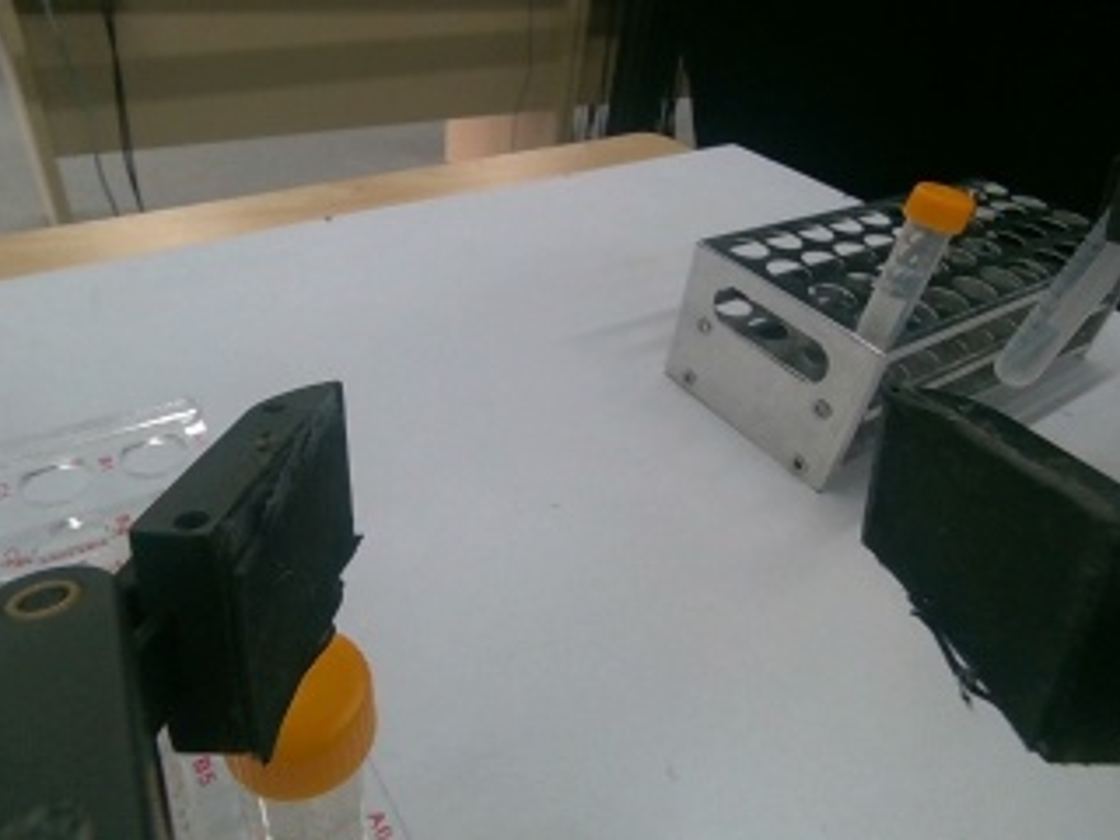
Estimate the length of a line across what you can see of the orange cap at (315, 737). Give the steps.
Physical size ≈ 2.0 cm
Opposite edges: (265, 795), (369, 677)
Size in pixels = sqrt((369 - 265)^2 + (795 - 677)^2) = 157 px
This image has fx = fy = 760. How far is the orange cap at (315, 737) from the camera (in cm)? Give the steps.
Distance = focal length * physical size / size in pixels = 760 * 2.0 / 157 = 9.7 cm
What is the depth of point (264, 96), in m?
1.495
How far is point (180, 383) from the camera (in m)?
0.345
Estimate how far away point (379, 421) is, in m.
0.338
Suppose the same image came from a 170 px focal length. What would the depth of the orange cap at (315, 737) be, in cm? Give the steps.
Distance = focal length * physical size / size in pixels = 170 * 2.0 / 157 = 2.2 cm
